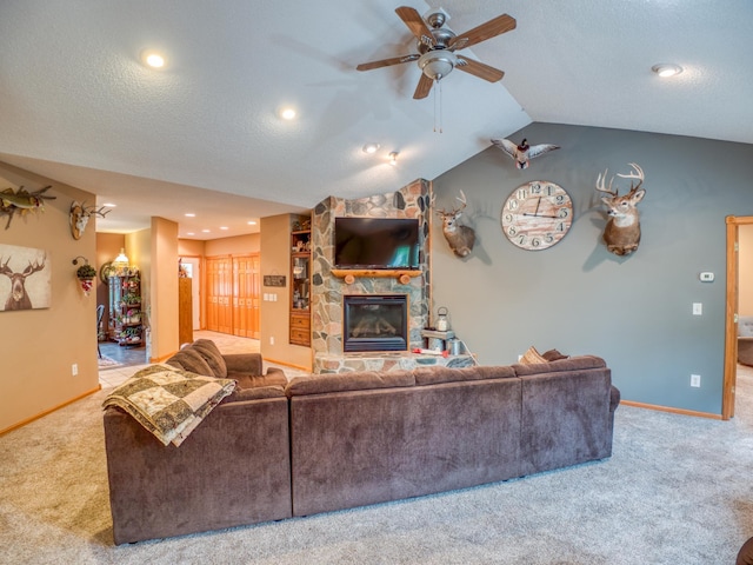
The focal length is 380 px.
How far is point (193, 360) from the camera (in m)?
2.89
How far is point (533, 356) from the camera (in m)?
3.07
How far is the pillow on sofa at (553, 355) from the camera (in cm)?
309.3
